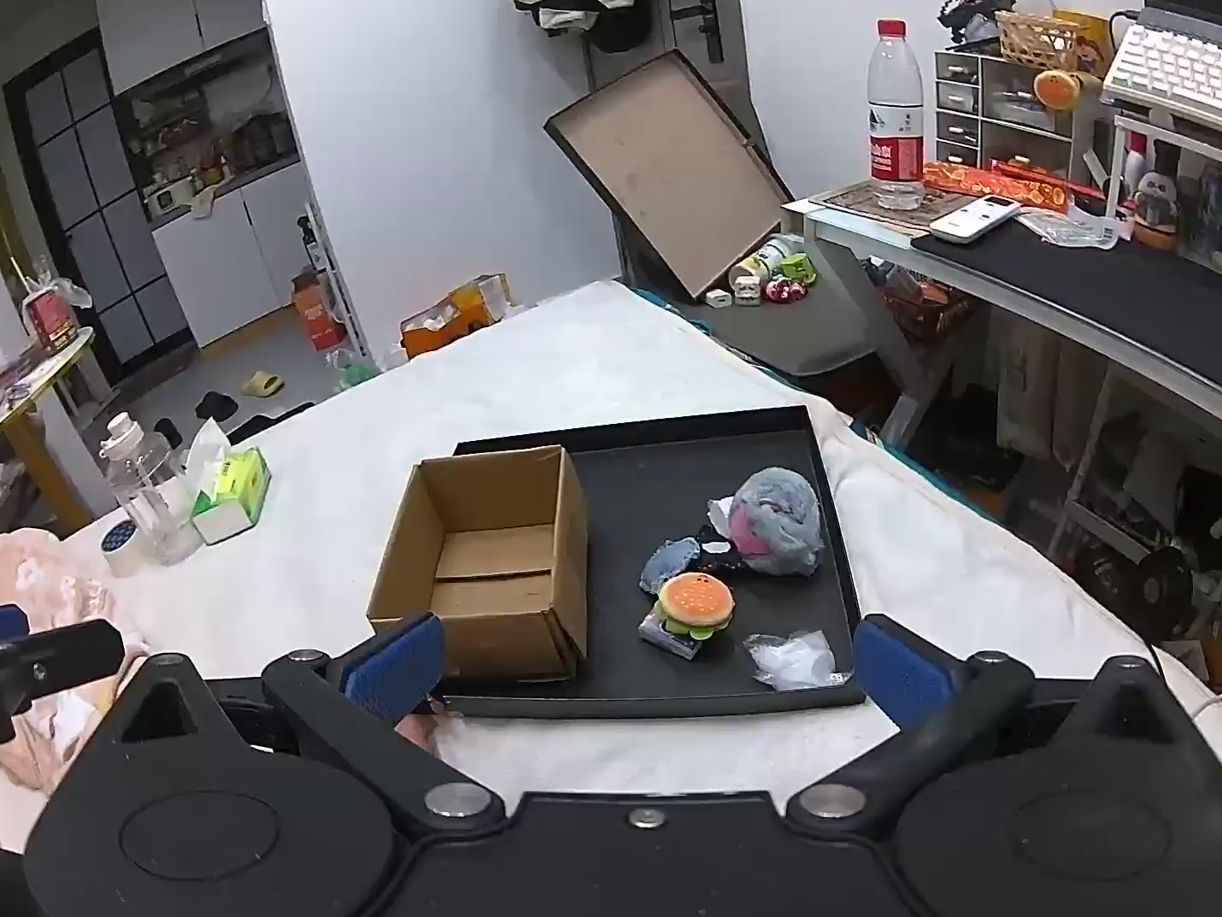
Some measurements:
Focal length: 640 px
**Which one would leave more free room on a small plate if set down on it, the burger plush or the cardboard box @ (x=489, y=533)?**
the burger plush

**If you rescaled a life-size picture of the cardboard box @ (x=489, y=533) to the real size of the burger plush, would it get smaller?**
yes

